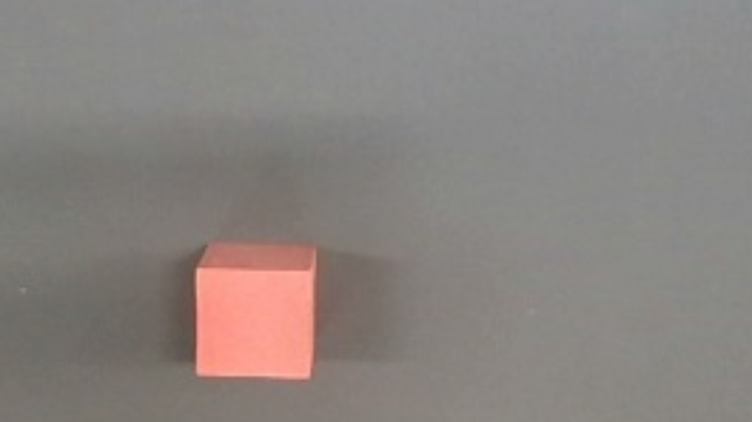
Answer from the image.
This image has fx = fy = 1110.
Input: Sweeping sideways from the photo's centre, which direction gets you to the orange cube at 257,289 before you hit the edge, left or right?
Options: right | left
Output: left
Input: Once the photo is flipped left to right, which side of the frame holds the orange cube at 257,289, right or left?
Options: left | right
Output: right
